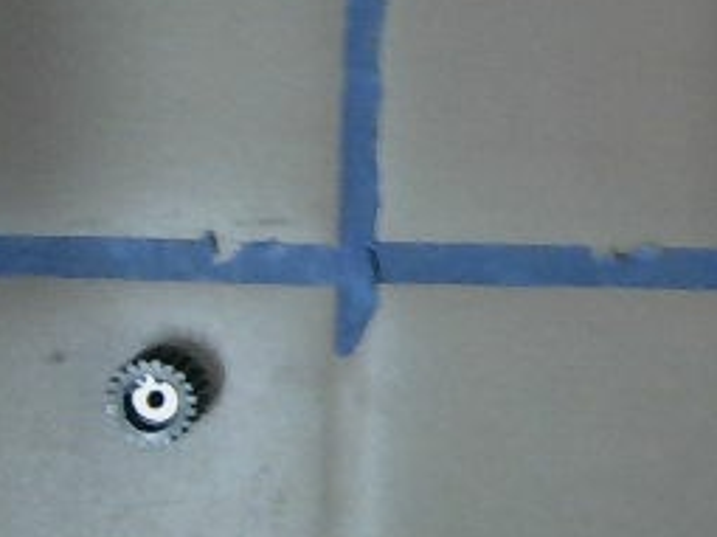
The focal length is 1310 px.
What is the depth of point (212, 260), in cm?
30.7
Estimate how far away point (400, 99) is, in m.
0.30
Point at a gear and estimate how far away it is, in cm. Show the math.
Pixel: (161, 386)
Endpoints: (125, 428), (192, 361)
Size in the image = √((192 - 125)² + (428 - 361)²) = 95 px
True size ≈ 2.3 cm
Distance = focal length × true size / size in the image = 1310 × 2.3 / 95 = 31.7 cm
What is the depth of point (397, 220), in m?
0.31
